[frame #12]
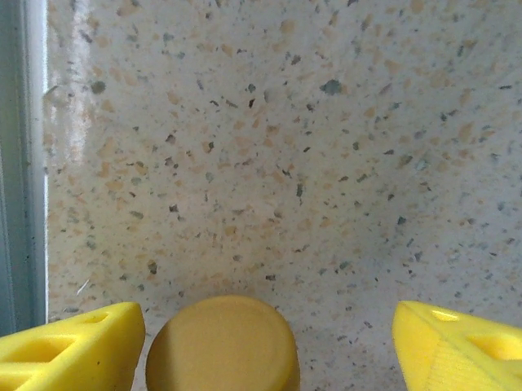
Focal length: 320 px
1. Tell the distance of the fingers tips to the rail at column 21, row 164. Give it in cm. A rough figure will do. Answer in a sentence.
The gap is 8 cm.
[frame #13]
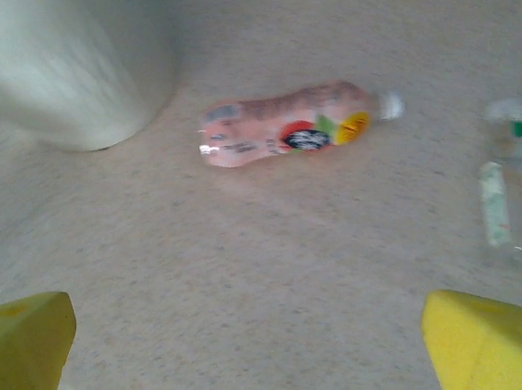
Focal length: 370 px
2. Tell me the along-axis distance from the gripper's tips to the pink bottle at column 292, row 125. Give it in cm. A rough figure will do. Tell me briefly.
Around 28 cm to go.
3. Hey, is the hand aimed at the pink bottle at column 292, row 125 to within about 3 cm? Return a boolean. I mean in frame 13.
False
